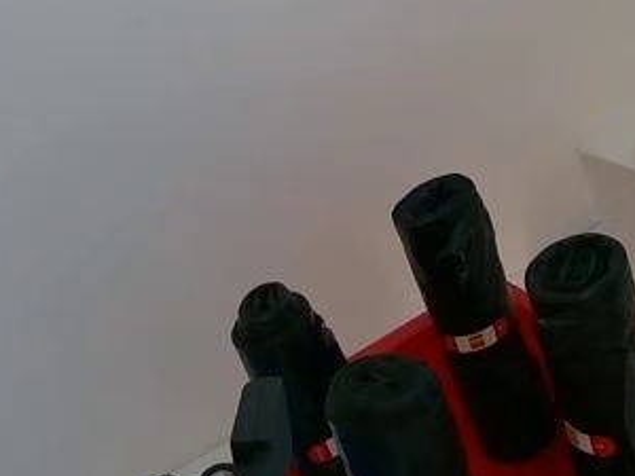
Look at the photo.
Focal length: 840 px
Measured in 3D, the distance from the surface at <386, 115> to the surface at <43, 464> is 0.290 m.
Between the surface at <43, 464> and the surface at <47, 28>, the nearer to the camera turns out to be the surface at <47, 28>.
In this image, the depth of the surface at <485, 367> is roughly 0.425 m.
The straight-line distance between the surface at <180, 127> and the surface at <545, 155> is 0.268 m.
From where the picture was taken, the surface at <180, 127> is about 0.495 m away.
The depth of the surface at <545, 155> is 0.601 m.
Straight-line distance, the surface at <485, 367> to the surface at <45, 225>: 0.251 m.
